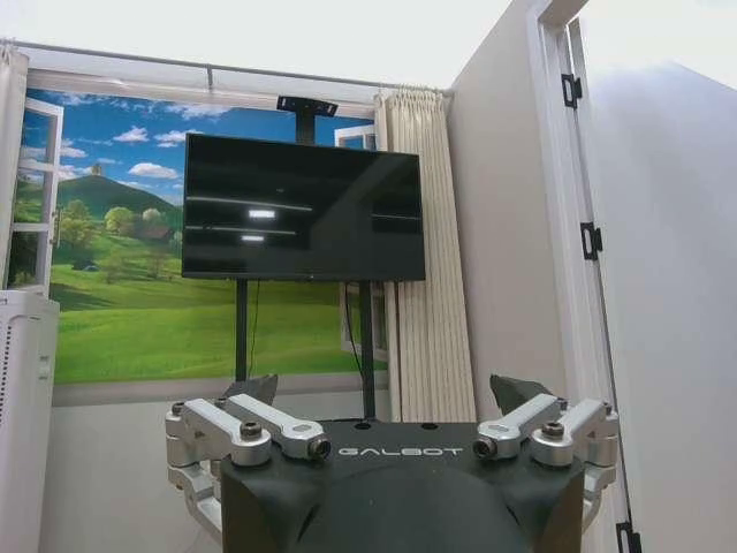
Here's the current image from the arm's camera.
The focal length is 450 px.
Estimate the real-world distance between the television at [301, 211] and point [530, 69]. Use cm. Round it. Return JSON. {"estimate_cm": 99}
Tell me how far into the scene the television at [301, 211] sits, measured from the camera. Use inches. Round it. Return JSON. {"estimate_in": 70}
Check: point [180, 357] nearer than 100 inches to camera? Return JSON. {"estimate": true}
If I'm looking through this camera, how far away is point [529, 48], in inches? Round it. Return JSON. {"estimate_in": 63}
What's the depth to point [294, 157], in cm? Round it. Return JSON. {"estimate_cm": 181}
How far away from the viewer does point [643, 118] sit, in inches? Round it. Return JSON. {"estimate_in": 65}
